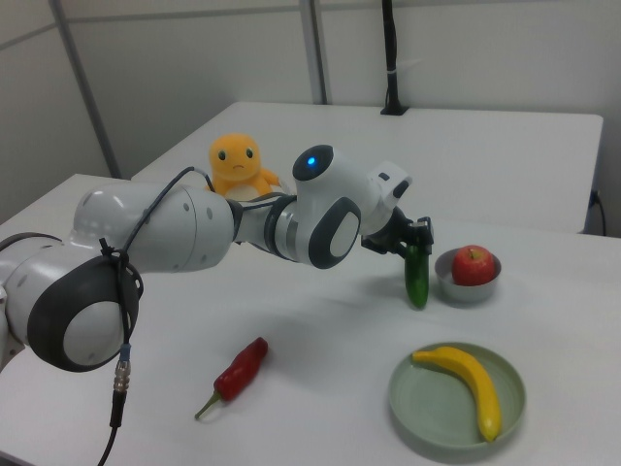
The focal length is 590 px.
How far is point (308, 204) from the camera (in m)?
0.85
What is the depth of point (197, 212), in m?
0.68
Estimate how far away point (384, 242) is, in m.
1.01
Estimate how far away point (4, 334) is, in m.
0.58
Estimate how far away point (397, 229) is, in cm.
99.3
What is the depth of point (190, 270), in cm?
70.9
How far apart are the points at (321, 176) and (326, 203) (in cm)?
4.1
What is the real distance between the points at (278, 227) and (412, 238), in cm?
28.6
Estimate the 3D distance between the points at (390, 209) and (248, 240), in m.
0.23
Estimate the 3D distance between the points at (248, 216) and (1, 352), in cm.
40.2
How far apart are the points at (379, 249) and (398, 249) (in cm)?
3.8
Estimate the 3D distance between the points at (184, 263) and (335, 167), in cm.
27.3
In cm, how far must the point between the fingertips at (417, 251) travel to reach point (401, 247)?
3.3
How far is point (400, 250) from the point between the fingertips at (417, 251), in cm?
3.6
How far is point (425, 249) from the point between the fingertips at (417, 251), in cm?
3.7
